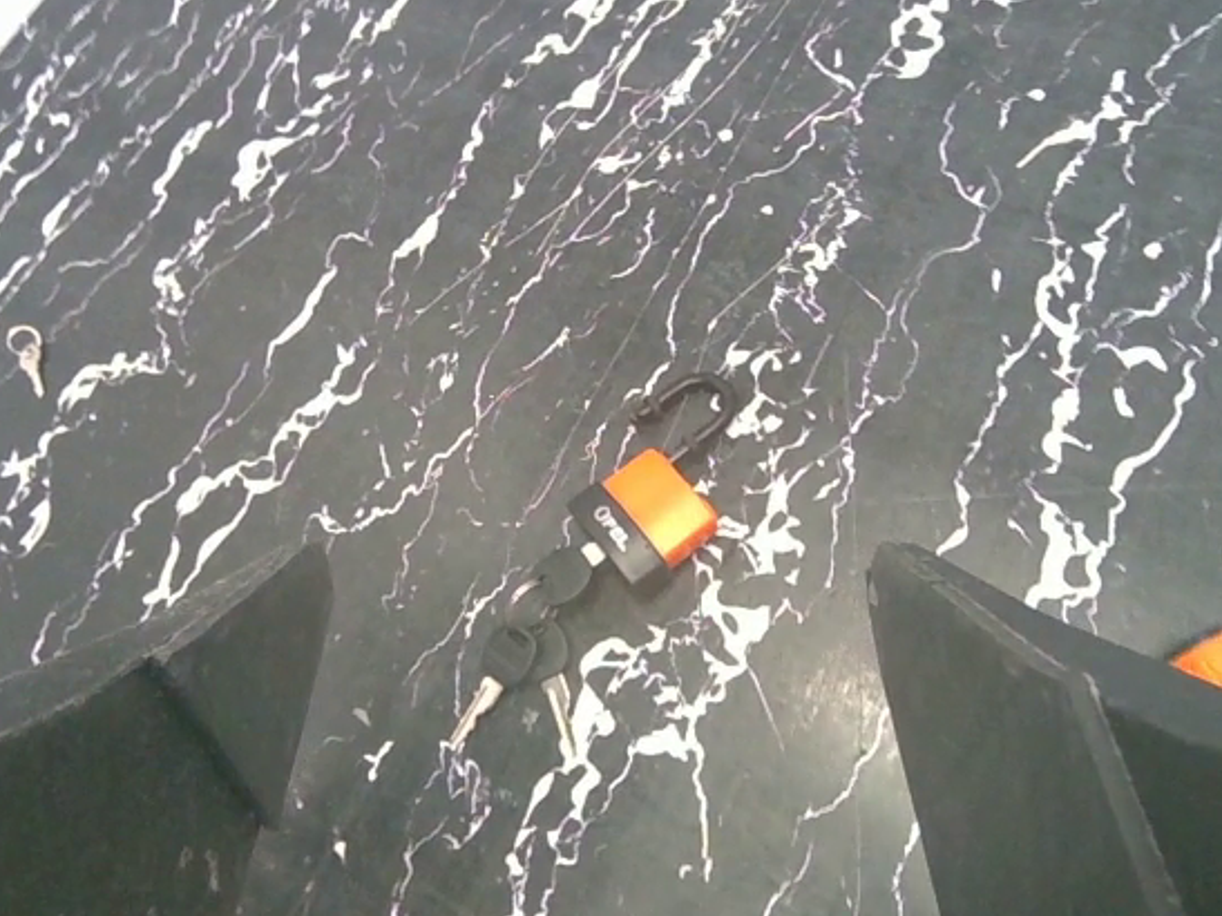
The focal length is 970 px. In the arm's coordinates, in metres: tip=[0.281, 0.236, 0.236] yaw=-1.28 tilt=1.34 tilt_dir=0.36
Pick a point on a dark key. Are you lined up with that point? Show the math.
Dark key: pixel (568, 575)
Spot straight below the gripper: (770, 760)
Error right in the image ~ -0.068 m
Error up in the image ~ 0.068 m
Image right, in the arm's axes = (cos(yaw), sin(yaw)) = (cos(-1.28), sin(-1.28)) = (0.287, -0.958)
Image up, in the arm's axes = (-sin(yaw), cos(yaw)) = (0.958, 0.287)
Move = error right * image right + error up * image up = -0.068 * (0.287, -0.958) + 0.068 * (0.958, 0.287) = (0.046, 0.085) m
New position = tip + move = (0.281, 0.236) + (0.046, 0.085) = (0.327, 0.321) m
Length of the move = sqrt(0.046**2 + 0.085**2) = 0.097 m
Lined up (within 0.02 m)? 0.097 >= 0.02, so no
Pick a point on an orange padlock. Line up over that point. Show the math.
Orange padlock: pixel (660, 512)
Spot straight below the gripper: (770, 760)
Error right in the image ~ -0.031 m
Error up in the image ~ 0.088 m
Image right, in the arm's axes = (cos(yaw), sin(yaw)) = (cos(-1.28), sin(-1.28)) = (0.287, -0.958)
Image up, in the arm's axes = (-sin(yaw), cos(yaw)) = (0.958, 0.287)
Move = error right * image right + error up * image up = -0.031 * (0.287, -0.958) + 0.088 * (0.958, 0.287) = (0.075, 0.055) m
New position = tip + move = (0.281, 0.236) + (0.075, 0.055) = (0.356, 0.291) m
Length of the move = sqrt(0.075**2 + 0.055**2) = 0.093 m
Lined up before moving (within 0.02 m)? 0.093 >= 0.02, so no
